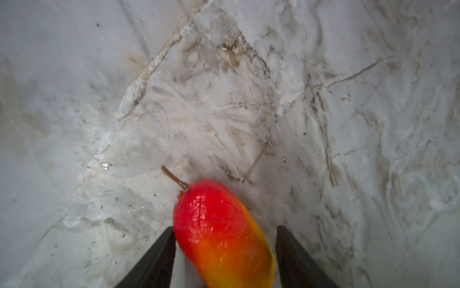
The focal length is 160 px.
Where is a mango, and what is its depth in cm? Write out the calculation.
Pixel: (218, 237)
Edge pixels: (191, 263), (253, 220)
Apparent size = √((253 - 191)² + (263 - 220)²) = 75 px
Actual size ≈ 3.9 cm
Depth = focal length · actual size / apparent size = 160 · 3.9 / 75 = 8.3 cm
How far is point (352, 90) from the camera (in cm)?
14.8
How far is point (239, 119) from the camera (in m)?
0.122
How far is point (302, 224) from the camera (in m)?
0.134
